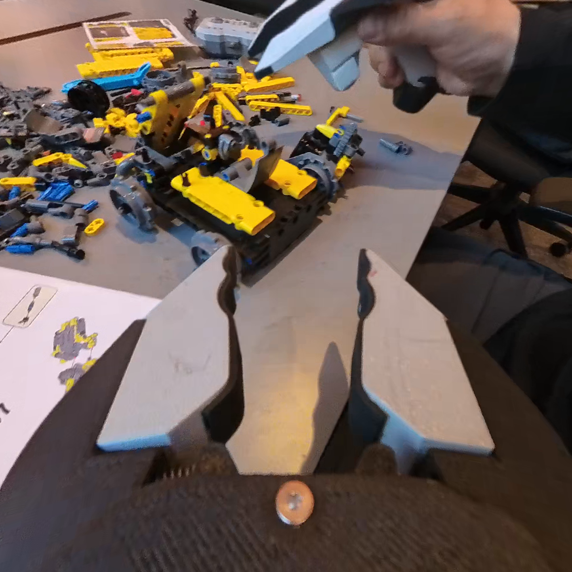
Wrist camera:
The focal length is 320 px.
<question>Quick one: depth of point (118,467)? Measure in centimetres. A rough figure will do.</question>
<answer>6</answer>
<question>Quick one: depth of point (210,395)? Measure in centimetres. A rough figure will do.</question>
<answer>7</answer>
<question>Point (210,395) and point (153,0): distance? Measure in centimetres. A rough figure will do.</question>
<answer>80</answer>
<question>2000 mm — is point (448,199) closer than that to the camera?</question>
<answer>yes</answer>
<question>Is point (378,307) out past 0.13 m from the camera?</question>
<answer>no</answer>
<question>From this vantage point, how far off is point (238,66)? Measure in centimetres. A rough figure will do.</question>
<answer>42</answer>
